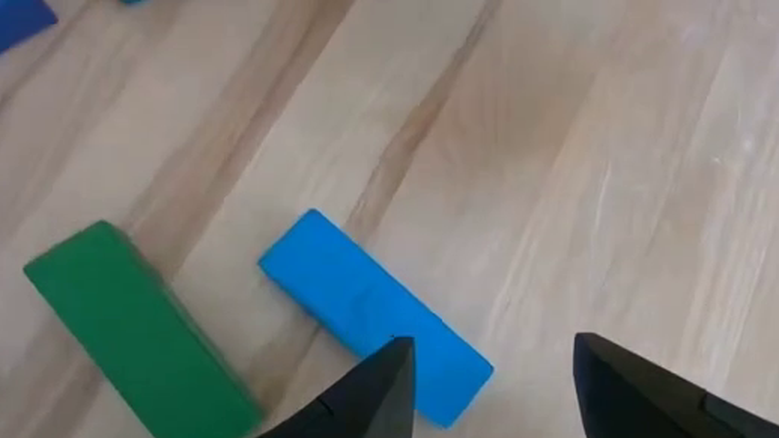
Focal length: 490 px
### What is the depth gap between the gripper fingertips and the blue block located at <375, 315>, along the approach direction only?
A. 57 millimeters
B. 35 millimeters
B

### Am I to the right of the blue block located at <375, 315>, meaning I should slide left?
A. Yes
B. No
A

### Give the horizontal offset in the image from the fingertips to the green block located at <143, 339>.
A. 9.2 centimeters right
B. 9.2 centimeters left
B

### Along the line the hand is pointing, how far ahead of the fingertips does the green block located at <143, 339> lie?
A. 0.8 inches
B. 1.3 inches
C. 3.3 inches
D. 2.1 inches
A

